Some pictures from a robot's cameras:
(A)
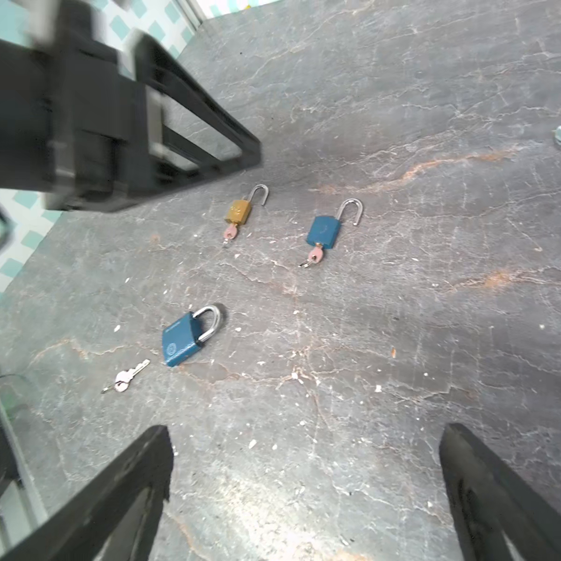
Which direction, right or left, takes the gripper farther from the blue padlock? Right.
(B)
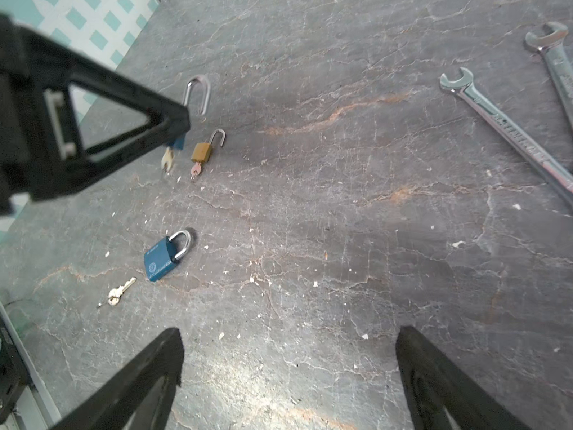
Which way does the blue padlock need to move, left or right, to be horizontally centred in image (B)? Right.
